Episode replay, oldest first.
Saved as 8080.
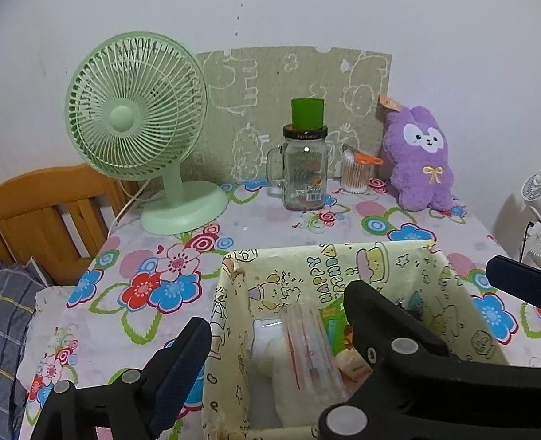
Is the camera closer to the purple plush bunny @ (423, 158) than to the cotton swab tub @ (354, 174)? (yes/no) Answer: Yes
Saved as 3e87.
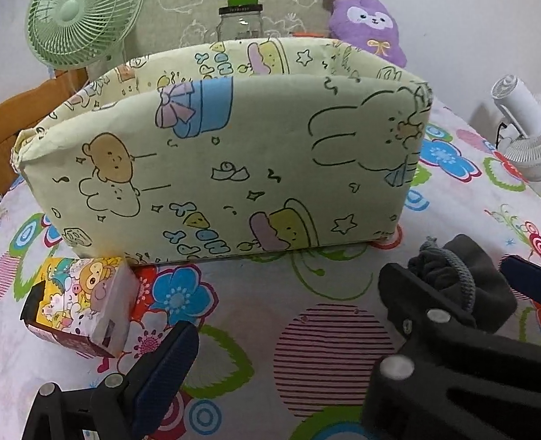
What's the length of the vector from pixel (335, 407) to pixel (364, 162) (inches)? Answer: 4.2
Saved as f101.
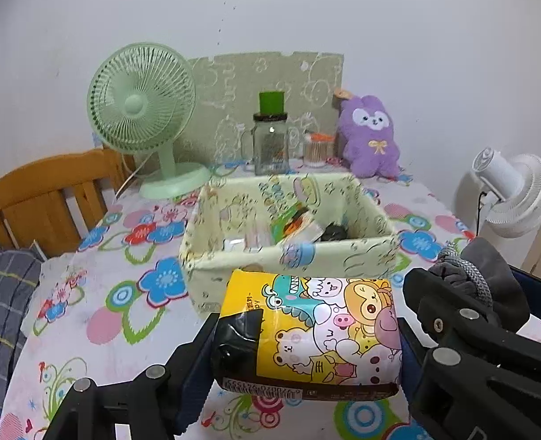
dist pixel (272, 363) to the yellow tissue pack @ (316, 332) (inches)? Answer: 0.8
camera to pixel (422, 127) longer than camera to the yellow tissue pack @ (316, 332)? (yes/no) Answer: Yes
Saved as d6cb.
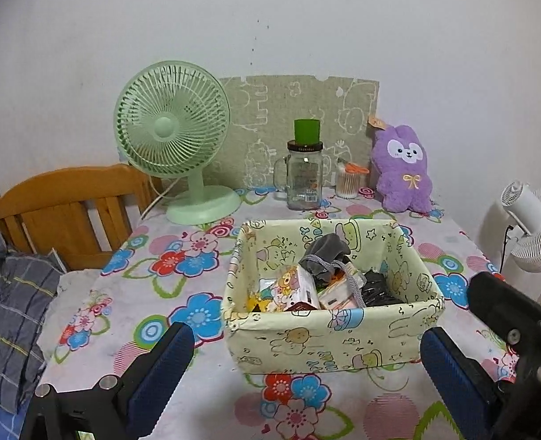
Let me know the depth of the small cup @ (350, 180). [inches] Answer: 23.8
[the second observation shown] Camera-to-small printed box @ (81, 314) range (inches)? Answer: 4.2
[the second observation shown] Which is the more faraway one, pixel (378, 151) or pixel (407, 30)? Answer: pixel (407, 30)
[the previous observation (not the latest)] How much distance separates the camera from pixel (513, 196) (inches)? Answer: 21.7
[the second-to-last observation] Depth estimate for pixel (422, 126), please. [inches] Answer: 26.2
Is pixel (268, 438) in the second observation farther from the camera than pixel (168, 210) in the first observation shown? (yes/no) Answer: No
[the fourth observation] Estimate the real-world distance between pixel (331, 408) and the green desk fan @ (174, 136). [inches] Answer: 17.3
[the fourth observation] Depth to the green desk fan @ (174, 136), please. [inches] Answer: 16.7
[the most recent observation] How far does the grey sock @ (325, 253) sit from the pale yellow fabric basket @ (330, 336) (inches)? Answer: 3.8
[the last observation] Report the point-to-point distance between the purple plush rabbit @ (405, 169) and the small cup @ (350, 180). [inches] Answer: 5.1
